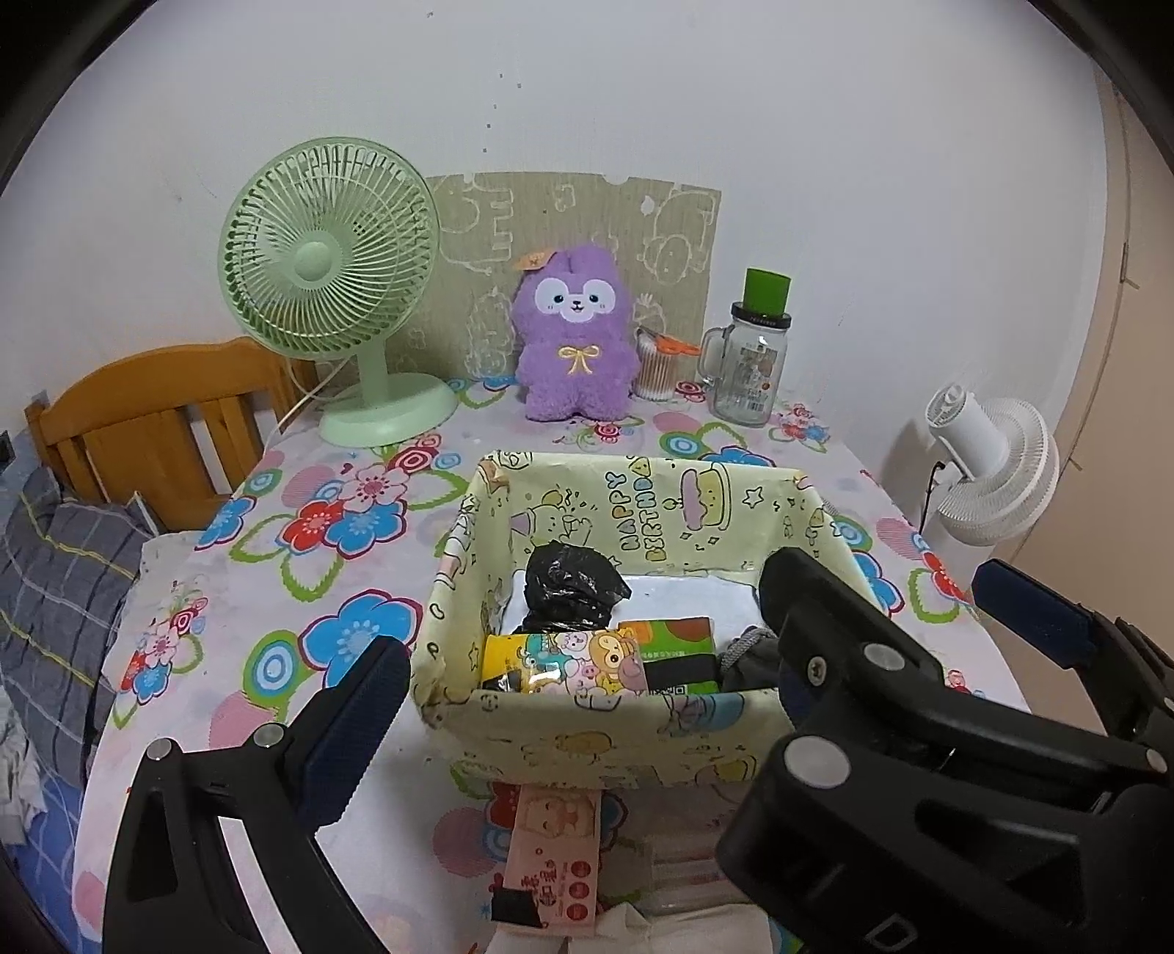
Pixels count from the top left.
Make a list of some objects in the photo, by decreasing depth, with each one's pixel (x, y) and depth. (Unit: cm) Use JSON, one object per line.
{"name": "cotton swab container", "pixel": [659, 354], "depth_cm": 51.6}
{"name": "glass mason jar", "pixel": [740, 363], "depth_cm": 47.7}
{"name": "purple plush toy", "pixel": [571, 315], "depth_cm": 45.7}
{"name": "green electric fan", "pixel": [329, 249], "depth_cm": 27.5}
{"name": "green box", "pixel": [657, 640], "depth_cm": 23.3}
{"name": "black plastic bag", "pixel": [568, 588], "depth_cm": 23.1}
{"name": "pink box", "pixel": [549, 886], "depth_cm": 14.0}
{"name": "yellow cartoon package", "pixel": [571, 709], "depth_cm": 13.2}

